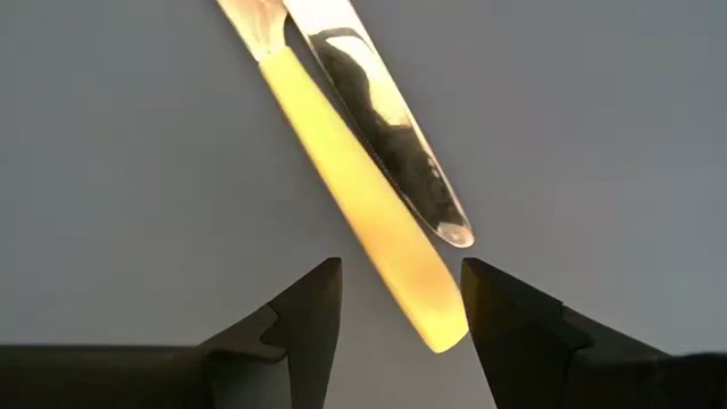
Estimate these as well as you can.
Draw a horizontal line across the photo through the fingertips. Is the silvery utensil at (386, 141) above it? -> Yes.
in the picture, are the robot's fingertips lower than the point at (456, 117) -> Yes.
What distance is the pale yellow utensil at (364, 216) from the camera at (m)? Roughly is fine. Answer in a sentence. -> It's roughly 0.11 m from the lens.
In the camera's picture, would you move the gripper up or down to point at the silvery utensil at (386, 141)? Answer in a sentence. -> It's up.
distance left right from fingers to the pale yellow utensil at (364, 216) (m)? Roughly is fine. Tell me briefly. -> 0.01 m left, more or less.
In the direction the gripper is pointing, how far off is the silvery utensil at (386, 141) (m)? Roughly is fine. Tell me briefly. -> Close to 0.02 m.
